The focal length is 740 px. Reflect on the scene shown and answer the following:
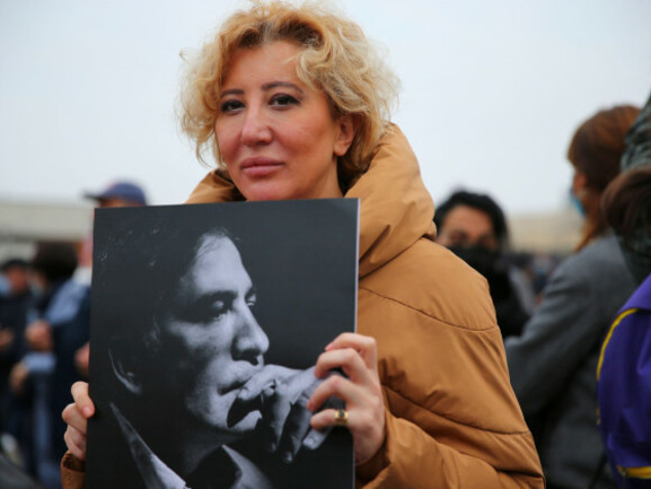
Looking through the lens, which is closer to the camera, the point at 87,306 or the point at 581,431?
the point at 581,431

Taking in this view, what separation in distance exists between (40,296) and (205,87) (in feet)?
17.4

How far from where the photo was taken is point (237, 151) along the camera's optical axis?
1688 mm

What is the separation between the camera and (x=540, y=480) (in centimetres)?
152

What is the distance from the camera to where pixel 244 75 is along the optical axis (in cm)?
169

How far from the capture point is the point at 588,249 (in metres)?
2.67

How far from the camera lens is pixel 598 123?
9.55 feet

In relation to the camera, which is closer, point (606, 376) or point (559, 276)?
point (606, 376)

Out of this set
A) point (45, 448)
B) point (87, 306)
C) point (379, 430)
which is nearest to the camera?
point (379, 430)

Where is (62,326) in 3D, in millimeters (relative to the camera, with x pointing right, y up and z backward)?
(-1745, -547, -4955)

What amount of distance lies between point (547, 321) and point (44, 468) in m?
4.33

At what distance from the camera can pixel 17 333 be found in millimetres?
7368

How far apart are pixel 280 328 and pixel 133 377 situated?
329 millimetres

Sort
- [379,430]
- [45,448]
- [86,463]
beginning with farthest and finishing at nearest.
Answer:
1. [45,448]
2. [86,463]
3. [379,430]

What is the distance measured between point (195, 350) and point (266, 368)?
15 centimetres

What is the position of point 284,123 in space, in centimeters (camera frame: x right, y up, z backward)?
(-9, 26, -162)

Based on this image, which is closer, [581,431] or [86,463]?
[86,463]

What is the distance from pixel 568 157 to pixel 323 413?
2214mm

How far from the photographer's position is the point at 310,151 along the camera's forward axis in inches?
65.2

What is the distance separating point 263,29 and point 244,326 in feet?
2.44

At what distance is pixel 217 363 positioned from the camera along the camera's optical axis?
135 cm

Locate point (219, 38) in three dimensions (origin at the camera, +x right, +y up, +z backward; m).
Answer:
(-0.25, 0.48, -1.73)

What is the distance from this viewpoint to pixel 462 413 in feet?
4.70
